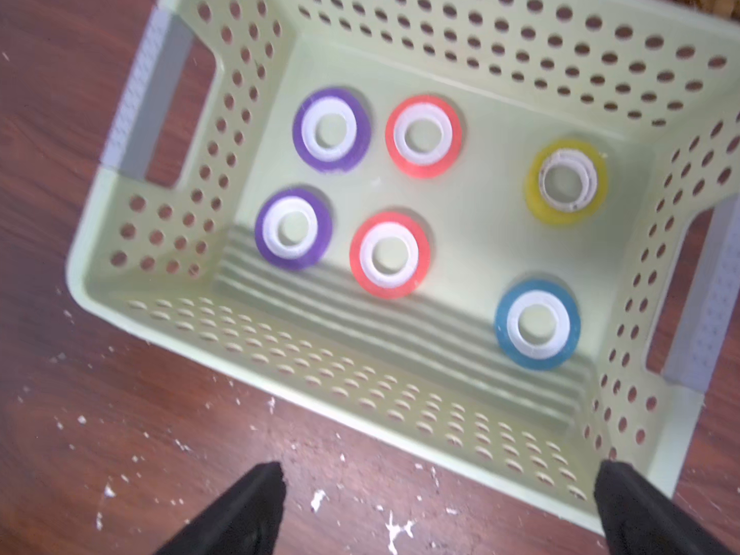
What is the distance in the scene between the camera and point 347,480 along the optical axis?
242 mm

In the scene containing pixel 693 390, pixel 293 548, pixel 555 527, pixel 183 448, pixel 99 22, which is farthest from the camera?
pixel 99 22

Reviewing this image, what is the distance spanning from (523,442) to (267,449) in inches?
7.01

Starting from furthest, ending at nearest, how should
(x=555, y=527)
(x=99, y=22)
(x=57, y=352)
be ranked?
(x=99, y=22), (x=57, y=352), (x=555, y=527)

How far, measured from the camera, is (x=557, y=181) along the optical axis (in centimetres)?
21.9

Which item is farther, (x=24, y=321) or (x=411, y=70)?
(x=24, y=321)

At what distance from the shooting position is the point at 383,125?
0.261 metres

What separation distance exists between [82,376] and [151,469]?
0.088 meters

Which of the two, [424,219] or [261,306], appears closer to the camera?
[424,219]

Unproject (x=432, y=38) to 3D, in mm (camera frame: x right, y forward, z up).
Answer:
(39, 209, 135)

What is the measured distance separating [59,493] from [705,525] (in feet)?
1.489

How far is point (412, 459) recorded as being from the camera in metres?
0.233

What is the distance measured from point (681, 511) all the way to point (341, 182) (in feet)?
0.813

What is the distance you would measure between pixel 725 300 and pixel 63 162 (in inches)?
18.08

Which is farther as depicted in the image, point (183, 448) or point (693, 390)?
point (183, 448)

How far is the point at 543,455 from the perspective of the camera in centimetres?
17.3

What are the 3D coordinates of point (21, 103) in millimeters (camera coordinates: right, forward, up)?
(-289, 349, 136)

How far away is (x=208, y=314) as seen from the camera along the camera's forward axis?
9.40 inches

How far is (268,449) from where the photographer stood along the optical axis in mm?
258

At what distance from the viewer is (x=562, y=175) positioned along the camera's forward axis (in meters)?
0.219

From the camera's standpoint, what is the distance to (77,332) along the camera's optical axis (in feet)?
1.008

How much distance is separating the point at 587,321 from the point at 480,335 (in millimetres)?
73

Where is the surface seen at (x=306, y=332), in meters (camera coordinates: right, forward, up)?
(-0.043, 0.258, -0.037)
